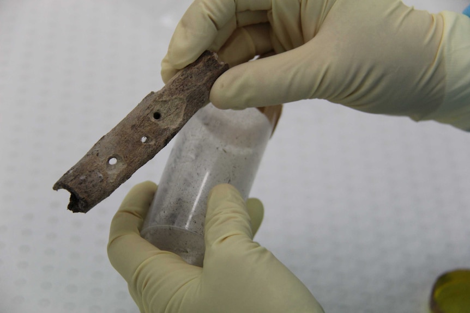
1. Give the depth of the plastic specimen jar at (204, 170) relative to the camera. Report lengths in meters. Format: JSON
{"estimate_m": 0.371}
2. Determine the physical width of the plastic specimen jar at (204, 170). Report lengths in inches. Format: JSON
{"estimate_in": 2.0}
